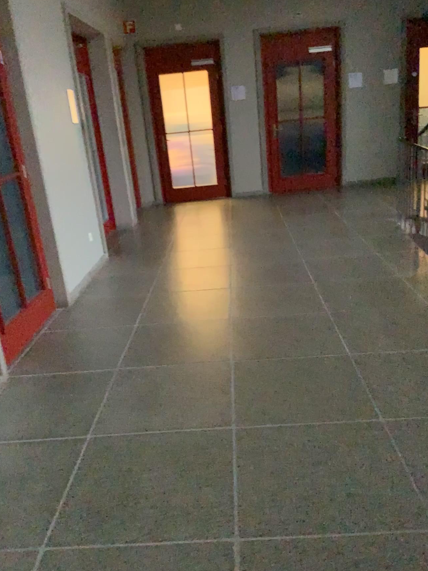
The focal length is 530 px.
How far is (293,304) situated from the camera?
153 inches

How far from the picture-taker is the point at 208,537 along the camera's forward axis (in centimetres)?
185

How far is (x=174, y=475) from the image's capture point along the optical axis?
2.18 meters

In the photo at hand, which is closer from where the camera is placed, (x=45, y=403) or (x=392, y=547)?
(x=392, y=547)

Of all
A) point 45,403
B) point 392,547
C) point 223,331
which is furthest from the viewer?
point 223,331

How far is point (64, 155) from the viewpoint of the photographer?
4.67 m

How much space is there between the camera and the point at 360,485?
2.03m

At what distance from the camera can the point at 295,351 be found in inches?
125

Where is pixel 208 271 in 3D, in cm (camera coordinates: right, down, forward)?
(-5, -12, 481)

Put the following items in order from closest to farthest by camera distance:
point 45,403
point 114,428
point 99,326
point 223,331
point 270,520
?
point 270,520
point 114,428
point 45,403
point 223,331
point 99,326

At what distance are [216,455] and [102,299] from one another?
7.81 ft

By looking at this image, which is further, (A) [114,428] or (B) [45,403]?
(B) [45,403]

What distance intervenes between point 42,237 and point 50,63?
160 cm

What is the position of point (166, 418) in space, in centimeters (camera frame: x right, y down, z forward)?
(-23, 66, 260)

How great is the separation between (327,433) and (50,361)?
1.82 meters

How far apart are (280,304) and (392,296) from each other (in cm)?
82

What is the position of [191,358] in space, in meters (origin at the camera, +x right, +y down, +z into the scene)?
(-0.14, 0.45, 3.20)

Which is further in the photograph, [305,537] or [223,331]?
[223,331]

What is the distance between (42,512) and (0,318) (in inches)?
58.7

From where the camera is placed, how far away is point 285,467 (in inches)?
85.2

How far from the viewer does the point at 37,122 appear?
13.3 feet

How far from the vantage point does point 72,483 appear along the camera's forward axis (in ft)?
7.17

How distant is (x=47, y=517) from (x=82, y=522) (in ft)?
0.49
